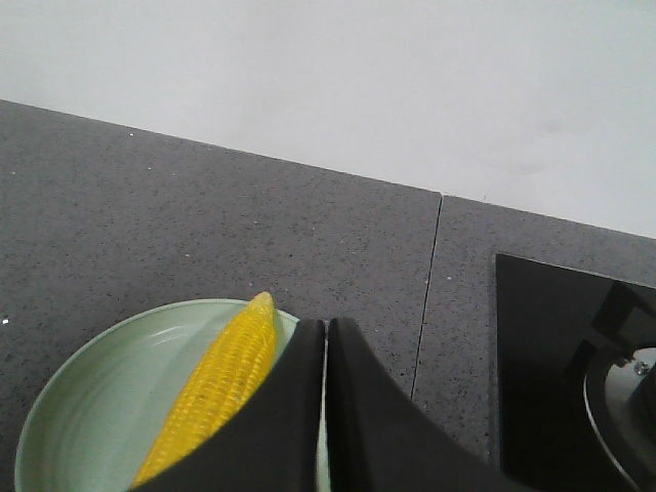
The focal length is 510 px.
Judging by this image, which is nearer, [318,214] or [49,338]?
[49,338]

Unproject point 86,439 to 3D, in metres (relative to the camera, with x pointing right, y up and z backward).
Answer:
(-0.144, -0.124, -0.304)

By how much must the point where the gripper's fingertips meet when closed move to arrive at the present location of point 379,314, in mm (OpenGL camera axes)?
(42, -40, -304)

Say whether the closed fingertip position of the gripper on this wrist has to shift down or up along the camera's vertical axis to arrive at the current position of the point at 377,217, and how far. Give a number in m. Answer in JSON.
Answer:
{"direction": "up", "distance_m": 0.044}

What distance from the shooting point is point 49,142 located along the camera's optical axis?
603 millimetres

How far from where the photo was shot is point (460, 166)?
0.571 metres

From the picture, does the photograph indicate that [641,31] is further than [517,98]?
No

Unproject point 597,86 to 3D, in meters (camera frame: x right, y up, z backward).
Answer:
(0.254, 0.137, -0.488)

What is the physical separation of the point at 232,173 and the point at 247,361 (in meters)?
0.319

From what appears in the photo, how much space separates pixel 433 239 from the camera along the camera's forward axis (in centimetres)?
51.7

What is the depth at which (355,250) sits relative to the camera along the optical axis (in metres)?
0.490

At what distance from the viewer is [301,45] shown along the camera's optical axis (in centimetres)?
54.3

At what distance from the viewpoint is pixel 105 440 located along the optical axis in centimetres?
30.6

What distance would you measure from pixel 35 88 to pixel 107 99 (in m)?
0.105

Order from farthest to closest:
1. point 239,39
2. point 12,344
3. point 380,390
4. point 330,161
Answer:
point 330,161 > point 239,39 > point 12,344 > point 380,390

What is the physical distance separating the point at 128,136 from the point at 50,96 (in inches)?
5.16

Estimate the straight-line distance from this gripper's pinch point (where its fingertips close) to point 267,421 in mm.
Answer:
47

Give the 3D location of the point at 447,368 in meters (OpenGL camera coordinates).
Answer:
(0.088, -0.104, -0.384)

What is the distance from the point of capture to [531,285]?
46.5 centimetres

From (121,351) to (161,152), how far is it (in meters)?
0.321

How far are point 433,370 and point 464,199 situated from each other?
0.855 feet

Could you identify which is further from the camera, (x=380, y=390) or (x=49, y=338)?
(x=49, y=338)

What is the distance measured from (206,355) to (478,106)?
14.79 inches

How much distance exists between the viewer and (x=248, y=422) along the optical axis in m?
0.074

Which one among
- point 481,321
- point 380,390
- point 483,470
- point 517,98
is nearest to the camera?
point 483,470

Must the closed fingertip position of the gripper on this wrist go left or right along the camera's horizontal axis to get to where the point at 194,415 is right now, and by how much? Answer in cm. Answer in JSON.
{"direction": "left", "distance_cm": 7.3}

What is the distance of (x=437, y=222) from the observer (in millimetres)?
542
